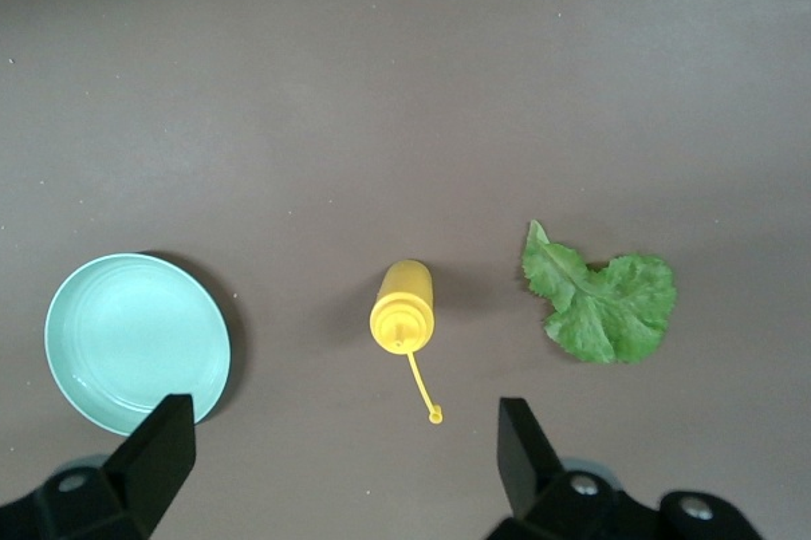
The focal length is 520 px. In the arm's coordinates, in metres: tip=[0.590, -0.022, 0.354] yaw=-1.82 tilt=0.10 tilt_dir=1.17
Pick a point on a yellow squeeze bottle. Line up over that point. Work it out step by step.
Yellow squeeze bottle: at (402, 306)
Spot straight below the gripper: (405, 244)
Gap right in the picture ≈ 0.004 m
Gap up in the picture ≈ -0.024 m
Picture right, in the arm's axes = (cos(yaw), sin(yaw)) = (cos(-1.82), sin(-1.82)) = (-0.247, -0.969)
Picture up, in the arm's axes = (-sin(yaw), cos(yaw)) = (0.969, -0.247)
Move = gap right × picture right + gap up × picture up = 0.004 × (-0.247, -0.969) + (-0.024) × (0.969, -0.247) = (-0.024, 0.002) m
Target = tip + move = (0.590, -0.022) + (-0.024, 0.002) = (0.566, -0.020) m
Length of the move = √((-0.024)² + 0.002²) = 0.024 m
Already lined up (within 0.02 m)? 0.024 ≥ 0.02, so no
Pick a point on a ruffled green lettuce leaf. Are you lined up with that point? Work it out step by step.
Ruffled green lettuce leaf: at (603, 299)
Spot straight below the gripper: (405, 244)
Gap right in the picture ≈ 0.191 m
Gap up in the picture ≈ -0.054 m
Picture right, in the arm's axes = (cos(yaw), sin(yaw)) = (cos(-1.82), sin(-1.82)) = (-0.247, -0.969)
Picture up, in the arm's axes = (-sin(yaw), cos(yaw)) = (0.969, -0.247)
Move = gap right × picture right + gap up × picture up = 0.191 × (-0.247, -0.969) + (-0.054) × (0.969, -0.247) = (-0.100, -0.172) m
Target = tip + move = (0.590, -0.022) + (-0.100, -0.172) = (0.490, -0.194) m
Length of the move = √((-0.100)² + (-0.172)²) = 0.199 m
Lined up (within 0.02 m)? 0.199 ≥ 0.02, so no
